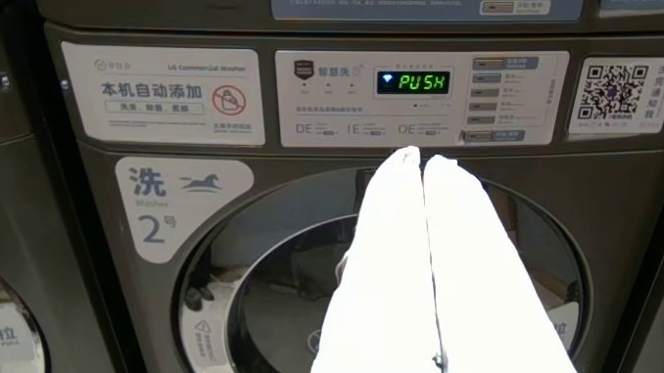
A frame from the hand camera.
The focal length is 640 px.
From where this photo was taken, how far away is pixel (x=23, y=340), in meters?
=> about 0.850 meters
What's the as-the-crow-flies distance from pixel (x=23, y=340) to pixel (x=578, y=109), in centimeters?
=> about 73.9 centimeters
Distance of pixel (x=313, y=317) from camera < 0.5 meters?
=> no
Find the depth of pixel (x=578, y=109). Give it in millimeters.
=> about 639 millimeters
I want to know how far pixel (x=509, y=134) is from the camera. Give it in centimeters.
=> about 65.0 centimeters
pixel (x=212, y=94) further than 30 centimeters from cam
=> yes
